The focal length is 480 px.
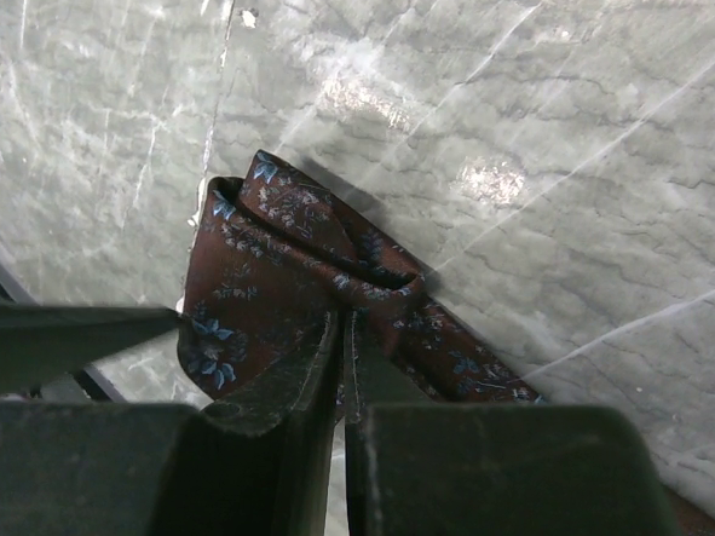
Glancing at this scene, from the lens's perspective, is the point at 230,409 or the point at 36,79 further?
the point at 36,79

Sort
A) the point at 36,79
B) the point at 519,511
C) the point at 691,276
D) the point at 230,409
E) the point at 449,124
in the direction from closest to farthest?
1. the point at 519,511
2. the point at 230,409
3. the point at 691,276
4. the point at 449,124
5. the point at 36,79

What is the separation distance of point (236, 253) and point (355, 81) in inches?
2.41

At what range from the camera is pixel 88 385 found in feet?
1.086

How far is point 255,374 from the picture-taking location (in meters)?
0.093

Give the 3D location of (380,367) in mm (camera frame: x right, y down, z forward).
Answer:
(5, 20, 97)

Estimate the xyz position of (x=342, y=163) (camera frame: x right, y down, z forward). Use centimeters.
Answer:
(-0.5, -3.2, 14.9)

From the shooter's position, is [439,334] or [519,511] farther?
[439,334]

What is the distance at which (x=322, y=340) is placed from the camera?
0.387 ft

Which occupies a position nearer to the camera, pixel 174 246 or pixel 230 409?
pixel 230 409

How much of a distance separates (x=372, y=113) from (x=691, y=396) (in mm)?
110

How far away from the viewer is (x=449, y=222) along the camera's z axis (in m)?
0.134

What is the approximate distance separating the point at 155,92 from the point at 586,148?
16.2cm

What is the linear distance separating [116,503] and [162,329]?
128 mm

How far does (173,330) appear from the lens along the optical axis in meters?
0.153

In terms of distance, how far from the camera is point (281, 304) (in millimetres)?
144

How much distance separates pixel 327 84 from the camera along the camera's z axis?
14.2cm

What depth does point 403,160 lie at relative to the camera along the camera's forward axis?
0.136m

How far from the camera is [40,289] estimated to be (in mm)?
336

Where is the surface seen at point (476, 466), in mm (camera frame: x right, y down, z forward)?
(8, 13, 32)

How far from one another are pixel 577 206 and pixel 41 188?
0.294m

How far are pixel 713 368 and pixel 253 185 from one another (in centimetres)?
12.6

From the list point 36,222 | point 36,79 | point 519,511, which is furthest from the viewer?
point 36,222
